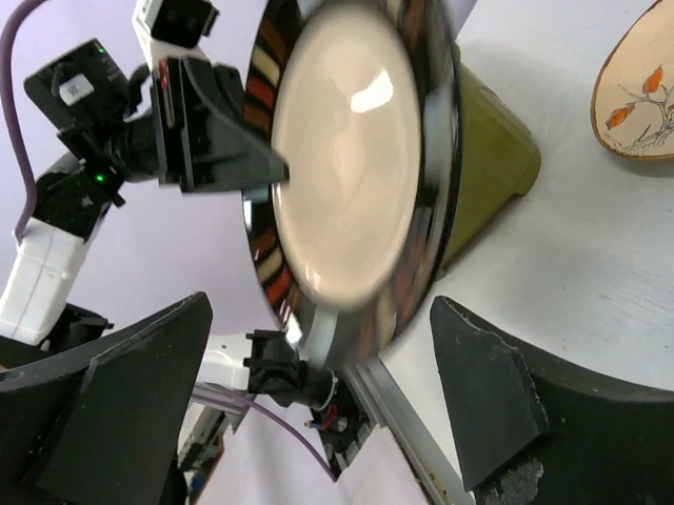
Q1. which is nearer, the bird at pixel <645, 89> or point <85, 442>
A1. Point <85, 442>

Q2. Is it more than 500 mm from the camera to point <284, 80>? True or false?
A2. False

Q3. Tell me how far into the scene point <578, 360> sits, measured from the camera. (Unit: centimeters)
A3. 33.5 cm

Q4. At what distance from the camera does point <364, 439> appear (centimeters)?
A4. 52.8 cm

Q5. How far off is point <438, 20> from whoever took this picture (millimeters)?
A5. 136 mm

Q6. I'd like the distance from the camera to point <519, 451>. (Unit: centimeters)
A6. 7.8 cm

